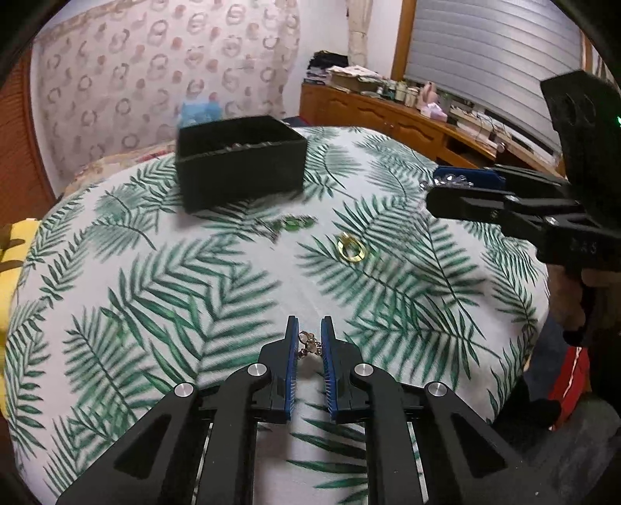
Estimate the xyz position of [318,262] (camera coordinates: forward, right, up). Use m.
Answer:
(0.182, 0.006, 0.002)

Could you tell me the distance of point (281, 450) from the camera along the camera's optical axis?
92 millimetres

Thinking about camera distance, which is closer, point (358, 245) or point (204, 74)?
point (358, 245)

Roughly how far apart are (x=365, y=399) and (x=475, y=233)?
267mm

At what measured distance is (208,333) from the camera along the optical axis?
0.435ft

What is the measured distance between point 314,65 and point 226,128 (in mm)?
2155

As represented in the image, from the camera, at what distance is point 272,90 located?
171.8cm

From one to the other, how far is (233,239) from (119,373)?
0.136 m

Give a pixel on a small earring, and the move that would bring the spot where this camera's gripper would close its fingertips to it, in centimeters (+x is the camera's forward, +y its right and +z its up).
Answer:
[308, 344], offset (-0.7, -0.1, -0.8)

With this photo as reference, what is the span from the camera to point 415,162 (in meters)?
0.367

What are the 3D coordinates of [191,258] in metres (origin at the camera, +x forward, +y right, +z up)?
(0.171, -0.093, 0.005)

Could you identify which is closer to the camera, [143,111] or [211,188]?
[211,188]

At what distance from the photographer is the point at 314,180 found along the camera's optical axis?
0.881 ft

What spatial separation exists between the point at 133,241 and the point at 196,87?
203.4 cm

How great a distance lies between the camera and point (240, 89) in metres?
1.580

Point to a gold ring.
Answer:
(351, 251)

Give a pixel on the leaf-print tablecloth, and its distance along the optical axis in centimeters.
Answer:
(194, 280), 15.7 centimeters

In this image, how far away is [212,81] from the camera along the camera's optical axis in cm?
142.7

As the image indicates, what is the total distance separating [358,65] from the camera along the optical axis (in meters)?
1.533

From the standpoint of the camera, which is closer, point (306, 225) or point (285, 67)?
point (306, 225)
